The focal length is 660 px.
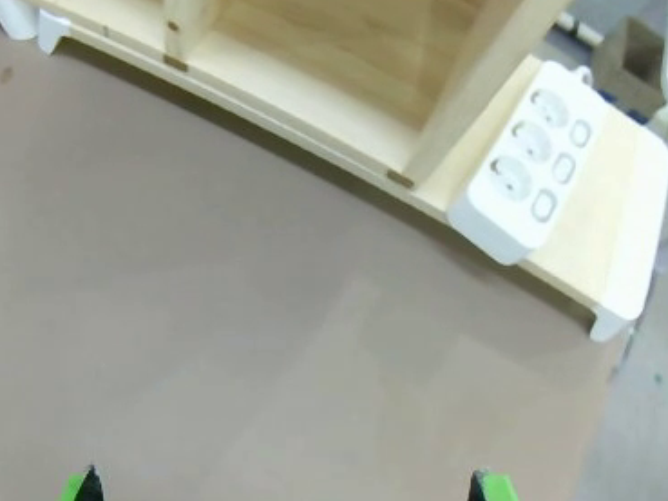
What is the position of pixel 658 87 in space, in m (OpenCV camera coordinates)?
(0.918, -0.468, 1.666)

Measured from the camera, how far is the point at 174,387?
0.459 metres

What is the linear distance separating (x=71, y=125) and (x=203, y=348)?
0.218 metres

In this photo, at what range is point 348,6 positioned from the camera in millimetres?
519

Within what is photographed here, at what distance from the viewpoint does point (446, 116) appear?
403 millimetres

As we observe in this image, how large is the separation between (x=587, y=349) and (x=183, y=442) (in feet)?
1.150

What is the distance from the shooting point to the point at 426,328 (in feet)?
1.701

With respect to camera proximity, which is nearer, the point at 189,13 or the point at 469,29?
the point at 189,13

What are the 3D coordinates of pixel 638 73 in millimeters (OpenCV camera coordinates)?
(889, -523, 1731)

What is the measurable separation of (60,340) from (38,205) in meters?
0.112

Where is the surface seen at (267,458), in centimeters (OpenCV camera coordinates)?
(-4.7, 15.0, 45.7)

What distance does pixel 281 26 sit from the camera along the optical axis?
498mm

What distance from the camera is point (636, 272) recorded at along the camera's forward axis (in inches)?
20.32

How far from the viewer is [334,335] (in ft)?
1.639

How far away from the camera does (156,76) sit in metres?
0.541

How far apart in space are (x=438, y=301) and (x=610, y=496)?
1233mm

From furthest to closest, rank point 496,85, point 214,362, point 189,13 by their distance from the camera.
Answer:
point 214,362 → point 189,13 → point 496,85

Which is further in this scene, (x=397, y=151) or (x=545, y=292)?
(x=545, y=292)

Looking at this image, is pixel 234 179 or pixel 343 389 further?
pixel 234 179

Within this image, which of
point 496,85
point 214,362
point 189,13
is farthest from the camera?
point 214,362

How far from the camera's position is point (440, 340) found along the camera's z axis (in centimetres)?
51.8

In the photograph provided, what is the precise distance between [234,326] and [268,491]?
12.5 cm

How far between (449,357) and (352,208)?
0.144 metres
